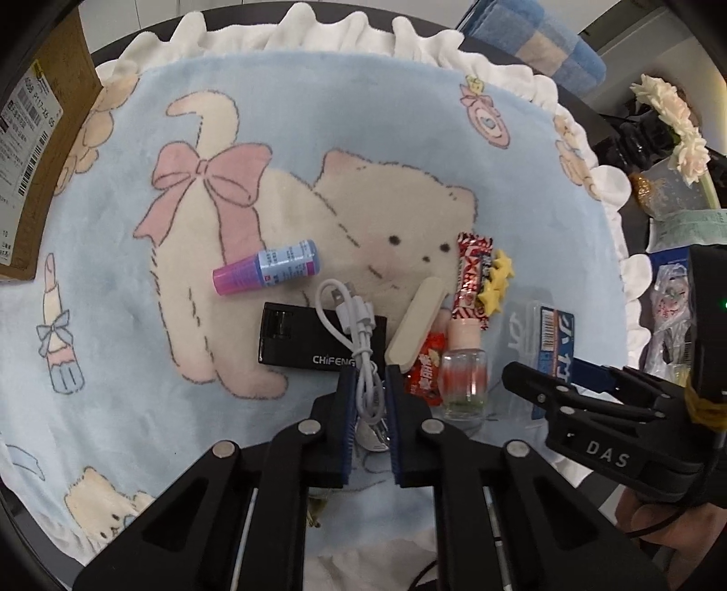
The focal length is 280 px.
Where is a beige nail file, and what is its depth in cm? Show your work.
Pixel: (416, 323)
Edges: (403, 316), (430, 329)
Apparent size = √((430 − 403)² + (329 − 316)²) = 30 px
Physical size ≈ 1.8 cm
Distance = focal length × physical size ÷ apparent size = 280 × 1.8 ÷ 30 = 16.8 cm
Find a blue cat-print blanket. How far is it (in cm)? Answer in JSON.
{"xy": [317, 113], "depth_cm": 16.8}
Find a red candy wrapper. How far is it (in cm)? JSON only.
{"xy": [472, 282], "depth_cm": 17.4}
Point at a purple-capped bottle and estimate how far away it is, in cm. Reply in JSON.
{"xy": [268, 268], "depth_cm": 13.1}
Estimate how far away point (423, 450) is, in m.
0.069
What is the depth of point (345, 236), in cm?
16.2
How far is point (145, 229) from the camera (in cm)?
12.5
